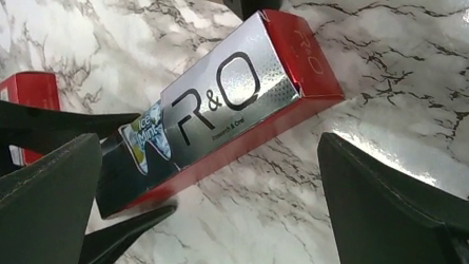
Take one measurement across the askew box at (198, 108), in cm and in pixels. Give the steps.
Actual size ≈ 5.7 cm
Edges: (180, 76), (228, 161)
Size in the image = sqrt((228 - 180)^2 + (161 - 76)^2) = 98 px
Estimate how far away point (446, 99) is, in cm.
17.6
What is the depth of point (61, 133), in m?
0.272
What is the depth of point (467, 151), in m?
0.171
